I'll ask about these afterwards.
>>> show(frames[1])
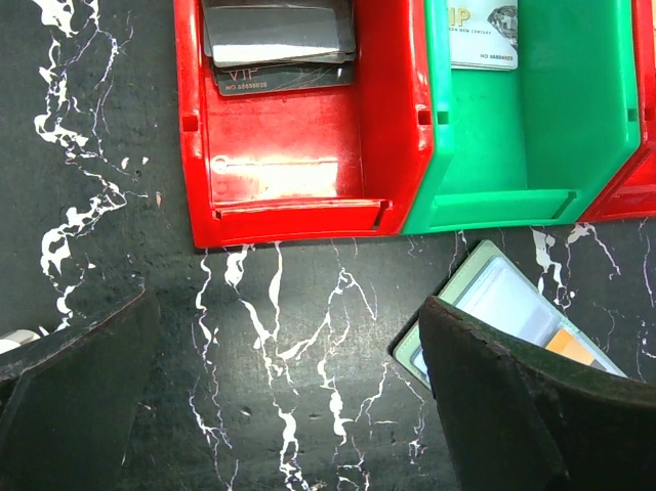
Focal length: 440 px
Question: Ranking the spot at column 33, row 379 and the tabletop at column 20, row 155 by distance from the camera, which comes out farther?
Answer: the tabletop at column 20, row 155

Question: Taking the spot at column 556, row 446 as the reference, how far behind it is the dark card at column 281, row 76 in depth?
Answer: approx. 0.20 m

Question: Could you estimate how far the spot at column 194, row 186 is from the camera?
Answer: approx. 0.21 m

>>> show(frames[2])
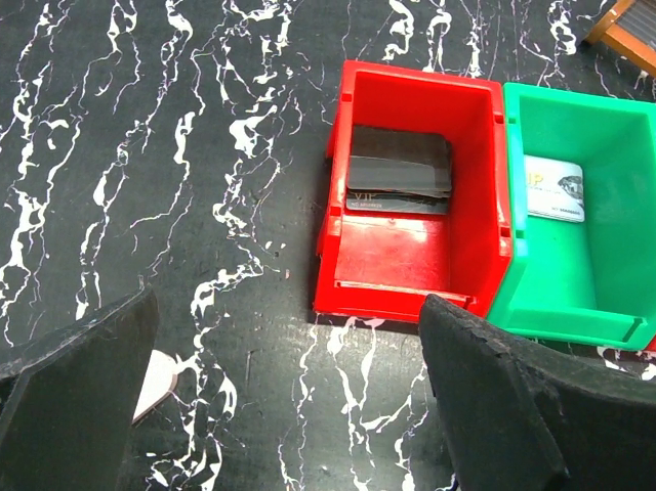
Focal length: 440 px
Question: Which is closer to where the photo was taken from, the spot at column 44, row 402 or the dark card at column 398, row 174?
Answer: the spot at column 44, row 402

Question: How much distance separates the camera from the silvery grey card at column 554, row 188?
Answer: approx. 0.40 m

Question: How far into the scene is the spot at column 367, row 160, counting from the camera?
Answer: approx. 0.37 m

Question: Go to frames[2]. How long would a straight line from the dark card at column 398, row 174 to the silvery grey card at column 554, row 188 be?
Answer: approx. 0.14 m

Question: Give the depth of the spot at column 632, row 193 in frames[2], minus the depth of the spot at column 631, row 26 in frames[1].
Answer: 0.10 m

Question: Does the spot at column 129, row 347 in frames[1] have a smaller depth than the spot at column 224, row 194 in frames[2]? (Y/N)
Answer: Y

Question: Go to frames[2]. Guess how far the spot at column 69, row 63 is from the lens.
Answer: approx. 0.39 m

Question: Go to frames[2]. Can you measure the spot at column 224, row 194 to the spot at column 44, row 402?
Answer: approx. 0.30 m

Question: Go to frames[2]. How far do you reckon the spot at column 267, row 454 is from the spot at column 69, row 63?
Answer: approx. 0.38 m

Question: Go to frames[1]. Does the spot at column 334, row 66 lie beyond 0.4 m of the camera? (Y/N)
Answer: N

